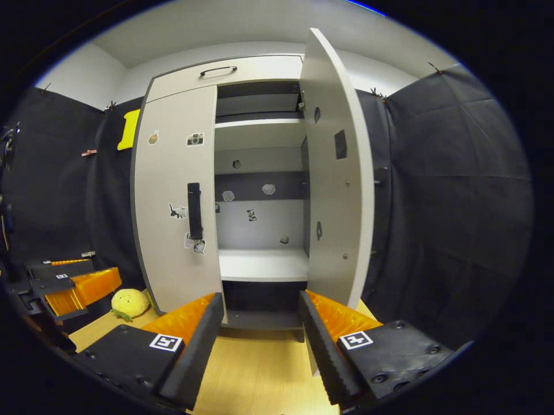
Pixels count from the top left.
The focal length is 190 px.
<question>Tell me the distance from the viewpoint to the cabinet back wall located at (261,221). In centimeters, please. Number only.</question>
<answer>68.7</answer>
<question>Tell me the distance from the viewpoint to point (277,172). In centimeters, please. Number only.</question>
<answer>67.4</answer>
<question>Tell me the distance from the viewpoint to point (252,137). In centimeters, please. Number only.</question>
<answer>53.8</answer>
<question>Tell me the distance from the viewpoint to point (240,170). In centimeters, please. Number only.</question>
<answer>67.4</answer>
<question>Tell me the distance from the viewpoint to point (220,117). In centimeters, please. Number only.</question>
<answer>66.6</answer>
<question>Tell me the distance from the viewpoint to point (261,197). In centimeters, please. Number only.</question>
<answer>68.0</answer>
